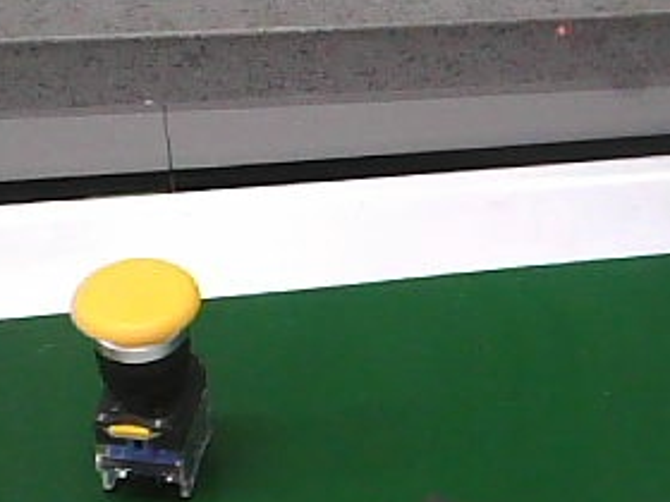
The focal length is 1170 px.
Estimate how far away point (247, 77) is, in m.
0.602
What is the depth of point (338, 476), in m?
0.402
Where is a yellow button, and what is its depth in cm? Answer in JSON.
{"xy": [137, 302], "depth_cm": 35.1}
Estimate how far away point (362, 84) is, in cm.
61.6
